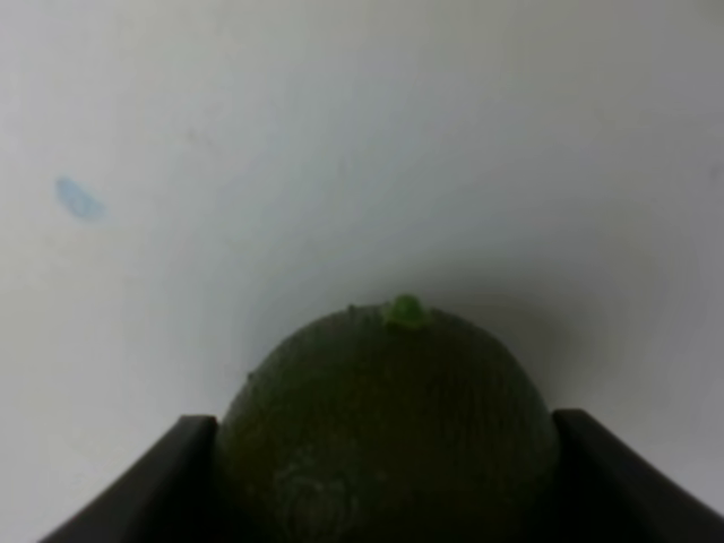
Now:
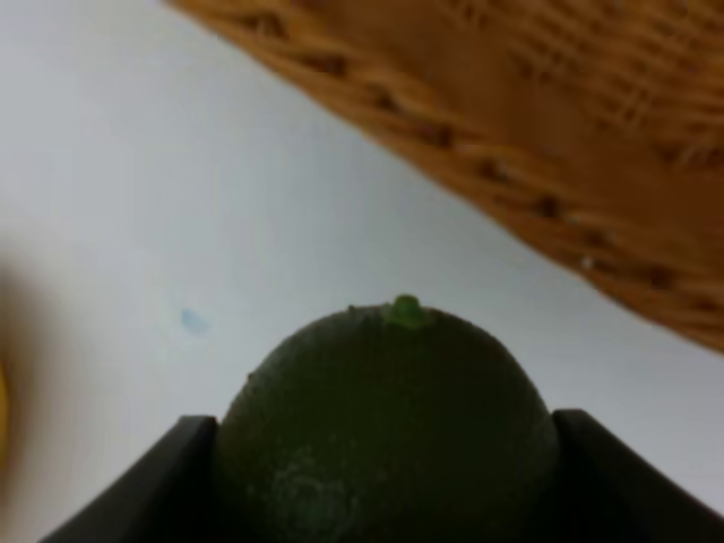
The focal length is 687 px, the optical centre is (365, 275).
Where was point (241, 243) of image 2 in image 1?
[186, 134]
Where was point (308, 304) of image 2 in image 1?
[293, 236]
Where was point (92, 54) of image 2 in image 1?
out of view
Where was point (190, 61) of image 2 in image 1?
out of view
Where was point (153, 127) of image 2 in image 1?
out of view
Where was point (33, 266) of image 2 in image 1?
out of view
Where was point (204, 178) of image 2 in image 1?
[121, 20]
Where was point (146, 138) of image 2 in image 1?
out of view
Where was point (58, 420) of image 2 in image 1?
out of view
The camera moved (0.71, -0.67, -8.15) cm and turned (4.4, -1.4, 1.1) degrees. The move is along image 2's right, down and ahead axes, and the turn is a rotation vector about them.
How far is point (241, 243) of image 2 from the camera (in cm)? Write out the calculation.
Match in image 1: (186, 134)
Lens distortion: small
With the camera's turn undone = (186, 134) rotated by (-4.4, 1.4, -1.1) degrees = (204, 192)
Shift in y = 192 - 243 = -51 px
Pixels from centre = 192 - 275 = -83 px
Depth = (focal length * move down - pixels from centre * move ahead) / shift = (687 * (-0.67) - (-83) * (-8.15)) / (-51) = (-460.29 - 676.45) / (-51) = -1136.74 / (-51) = 22.3 cm
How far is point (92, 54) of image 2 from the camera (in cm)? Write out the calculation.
Match in image 1: out of view, so can't triangulate
Depth: about 20.8 cm
